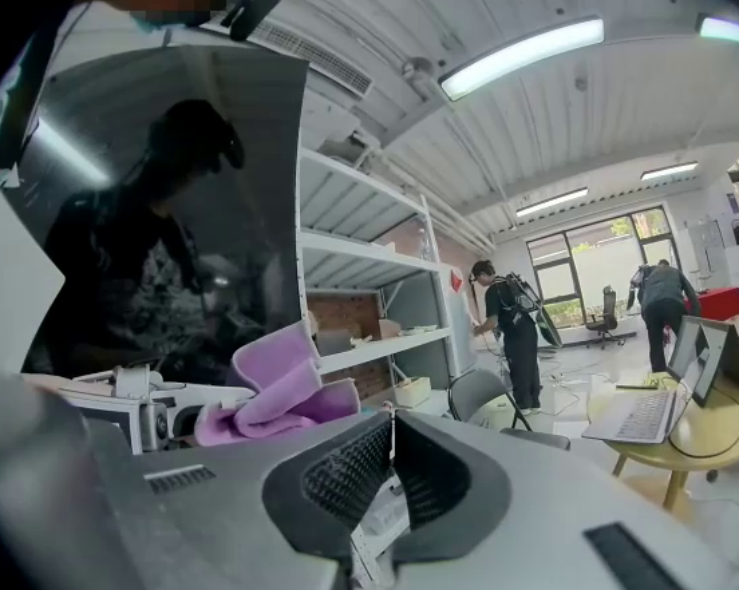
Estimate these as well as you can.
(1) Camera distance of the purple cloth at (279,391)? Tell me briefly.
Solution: The range from the camera to the purple cloth at (279,391) is 6.9 inches.
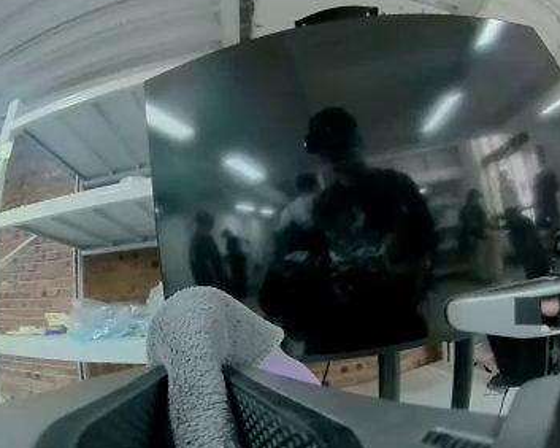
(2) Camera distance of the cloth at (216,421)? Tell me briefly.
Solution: The range from the camera to the cloth at (216,421) is 3.2 inches.
